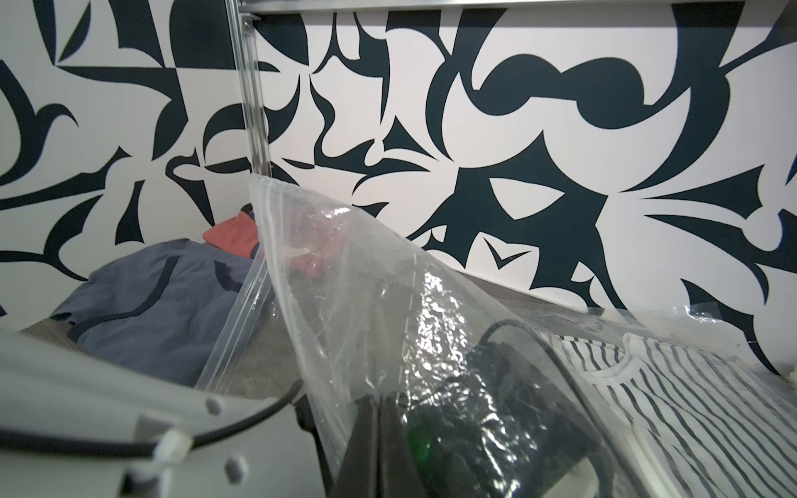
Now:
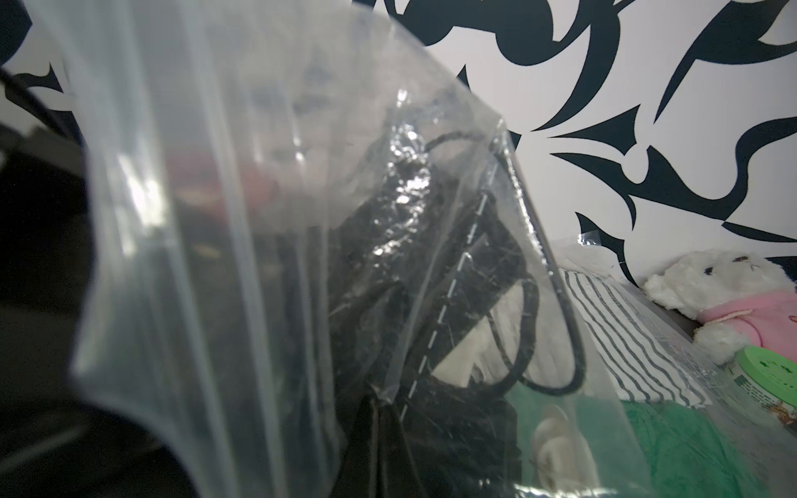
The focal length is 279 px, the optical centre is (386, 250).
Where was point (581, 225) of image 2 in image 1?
[690, 294]
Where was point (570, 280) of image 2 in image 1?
[680, 361]
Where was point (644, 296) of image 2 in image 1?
[789, 391]
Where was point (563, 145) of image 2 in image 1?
[662, 206]
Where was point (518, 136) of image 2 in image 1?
[605, 197]
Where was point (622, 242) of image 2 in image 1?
[750, 317]
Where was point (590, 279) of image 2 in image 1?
[709, 361]
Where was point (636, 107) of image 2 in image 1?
[759, 168]
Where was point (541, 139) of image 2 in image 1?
[634, 200]
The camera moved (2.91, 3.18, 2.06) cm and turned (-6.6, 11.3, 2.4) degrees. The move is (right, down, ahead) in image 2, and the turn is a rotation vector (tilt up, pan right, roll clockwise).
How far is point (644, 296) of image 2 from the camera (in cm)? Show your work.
Same point in image 1: (789, 391)
Lens distortion: small, but non-square pixels can throw off triangulation
Estimated depth: about 44.5 cm
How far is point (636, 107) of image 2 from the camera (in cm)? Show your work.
Same point in image 1: (759, 168)
Lens distortion: small, but non-square pixels can throw off triangulation
Estimated depth: about 39.4 cm
